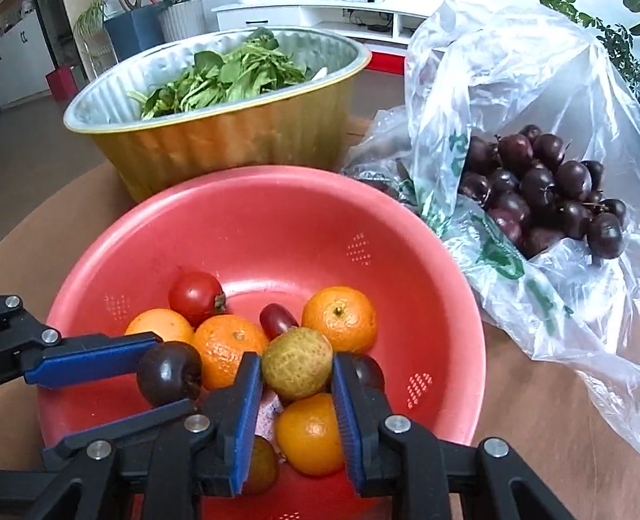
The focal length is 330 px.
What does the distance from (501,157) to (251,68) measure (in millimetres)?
206

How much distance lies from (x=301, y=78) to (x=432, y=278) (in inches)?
8.99

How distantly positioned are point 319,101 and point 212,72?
0.377 feet

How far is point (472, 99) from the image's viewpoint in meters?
0.17

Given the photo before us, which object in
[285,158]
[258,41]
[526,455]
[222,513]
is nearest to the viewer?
[222,513]

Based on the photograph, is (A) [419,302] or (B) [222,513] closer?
(B) [222,513]

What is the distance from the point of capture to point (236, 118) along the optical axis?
0.524ft

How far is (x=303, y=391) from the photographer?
0.11 metres

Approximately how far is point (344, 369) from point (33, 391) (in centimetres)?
20.9

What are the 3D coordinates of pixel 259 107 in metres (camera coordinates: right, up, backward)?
(-0.030, 0.081, -0.160)

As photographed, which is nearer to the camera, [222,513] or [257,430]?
[222,513]

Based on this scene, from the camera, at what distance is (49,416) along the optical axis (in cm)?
9.0

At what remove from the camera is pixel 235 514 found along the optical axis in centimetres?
10.0

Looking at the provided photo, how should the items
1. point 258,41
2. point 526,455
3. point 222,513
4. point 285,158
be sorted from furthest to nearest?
point 258,41 > point 285,158 > point 526,455 > point 222,513

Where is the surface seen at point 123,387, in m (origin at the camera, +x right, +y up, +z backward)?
(-0.100, -0.064, -0.138)

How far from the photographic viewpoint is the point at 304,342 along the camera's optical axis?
0.365 ft

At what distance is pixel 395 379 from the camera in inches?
5.71

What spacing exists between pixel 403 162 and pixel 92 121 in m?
0.24

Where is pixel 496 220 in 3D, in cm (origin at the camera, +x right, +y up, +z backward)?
(10.6, 2.5, -17.8)

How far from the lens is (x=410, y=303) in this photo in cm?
14.8

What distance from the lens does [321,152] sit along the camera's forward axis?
0.22 metres

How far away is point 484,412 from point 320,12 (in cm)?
203.5

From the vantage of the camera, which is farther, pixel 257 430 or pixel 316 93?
pixel 316 93
